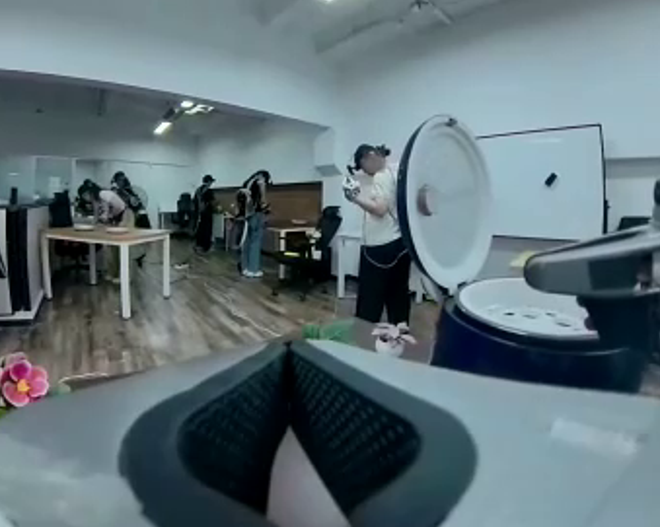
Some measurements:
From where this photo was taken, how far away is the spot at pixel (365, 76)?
Approx. 3.13 meters
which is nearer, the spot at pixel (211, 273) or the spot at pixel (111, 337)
The spot at pixel (111, 337)
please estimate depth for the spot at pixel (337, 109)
Approx. 3.51 meters
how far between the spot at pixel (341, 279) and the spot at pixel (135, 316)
Approx. 2.13 meters
